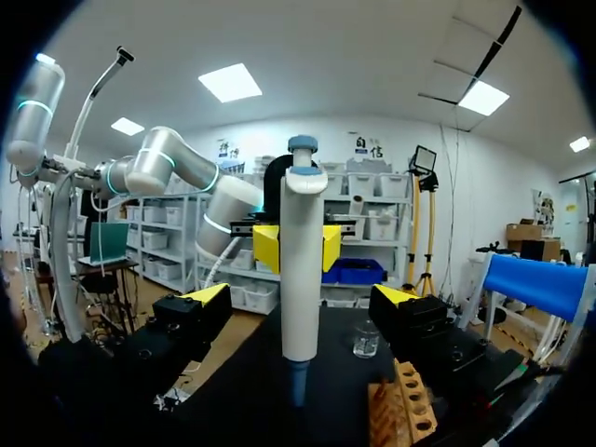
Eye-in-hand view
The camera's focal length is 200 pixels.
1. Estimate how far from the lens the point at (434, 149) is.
214.3 cm
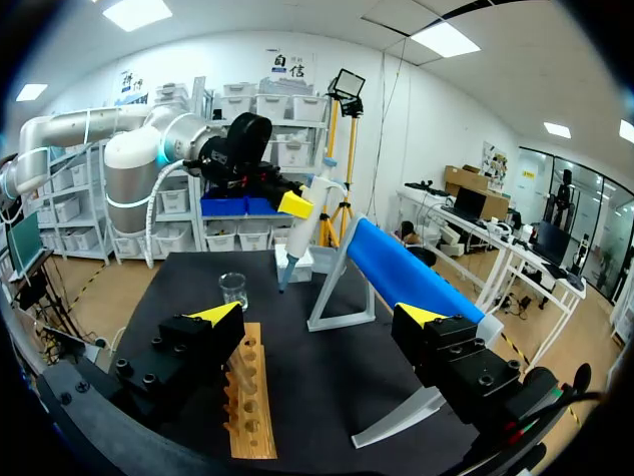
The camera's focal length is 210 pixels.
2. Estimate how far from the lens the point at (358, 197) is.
258.9 cm
